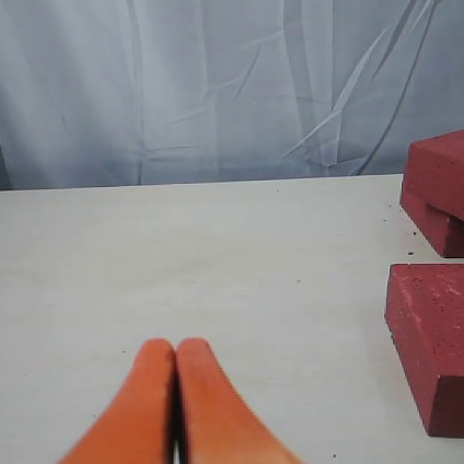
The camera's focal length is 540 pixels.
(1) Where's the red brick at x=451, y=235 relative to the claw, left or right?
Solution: right
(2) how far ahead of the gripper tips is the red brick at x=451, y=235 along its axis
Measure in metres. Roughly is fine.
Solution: 0.36 m
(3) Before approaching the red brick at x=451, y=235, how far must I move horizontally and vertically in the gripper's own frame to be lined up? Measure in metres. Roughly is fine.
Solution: right by 0.25 m and down by 0.10 m
